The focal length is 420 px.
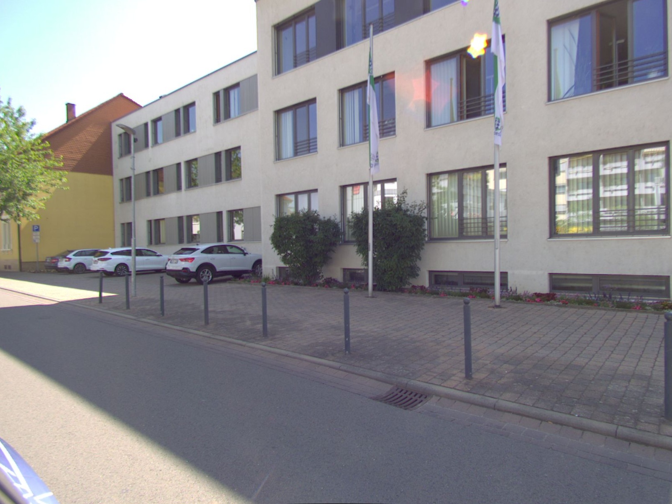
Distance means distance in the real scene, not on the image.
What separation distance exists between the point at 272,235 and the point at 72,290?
8.77 metres

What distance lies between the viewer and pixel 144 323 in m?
8.89

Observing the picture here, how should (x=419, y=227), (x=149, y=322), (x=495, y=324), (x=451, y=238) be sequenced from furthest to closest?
(x=451, y=238) > (x=419, y=227) > (x=149, y=322) > (x=495, y=324)

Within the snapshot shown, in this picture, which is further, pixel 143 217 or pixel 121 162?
pixel 121 162

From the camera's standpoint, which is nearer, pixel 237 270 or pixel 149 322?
pixel 149 322

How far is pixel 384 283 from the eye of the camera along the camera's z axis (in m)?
11.6

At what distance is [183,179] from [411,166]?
1783cm

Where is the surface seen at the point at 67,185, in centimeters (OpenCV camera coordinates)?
(-1926, -467, 3040)

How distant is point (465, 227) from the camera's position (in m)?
11.8

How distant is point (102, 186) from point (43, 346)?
29131 millimetres

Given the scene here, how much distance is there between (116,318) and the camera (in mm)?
9680

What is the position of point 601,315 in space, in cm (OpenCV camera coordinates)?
(492, 113, 767)

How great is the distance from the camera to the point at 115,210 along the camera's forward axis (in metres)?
32.5

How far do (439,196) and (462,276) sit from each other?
8.19ft

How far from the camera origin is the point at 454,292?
10.7 meters

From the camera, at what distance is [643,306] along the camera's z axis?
26.1 ft

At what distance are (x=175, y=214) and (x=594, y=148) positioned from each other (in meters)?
23.6

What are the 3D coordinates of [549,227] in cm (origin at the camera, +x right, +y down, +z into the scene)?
(521, -58, 1014)

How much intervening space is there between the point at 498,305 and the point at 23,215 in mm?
26239

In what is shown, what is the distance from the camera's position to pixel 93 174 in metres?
31.7

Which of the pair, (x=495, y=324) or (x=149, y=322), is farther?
(x=149, y=322)

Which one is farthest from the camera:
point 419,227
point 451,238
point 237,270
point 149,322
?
point 237,270

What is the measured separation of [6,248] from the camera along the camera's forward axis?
103 feet
